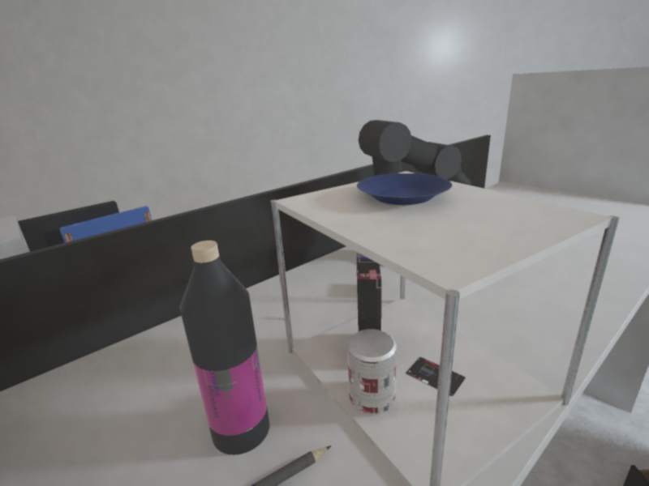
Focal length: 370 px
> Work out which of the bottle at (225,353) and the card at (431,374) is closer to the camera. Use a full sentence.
Measured from the camera, the closer of the bottle at (225,353) and the card at (431,374) is the bottle.
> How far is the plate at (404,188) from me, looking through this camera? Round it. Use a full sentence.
Looking through the camera, the plate at (404,188) is about 0.62 m away.
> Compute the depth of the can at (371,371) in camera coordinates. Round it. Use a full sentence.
The distance between the camera and the can at (371,371) comes out to 0.54 m.
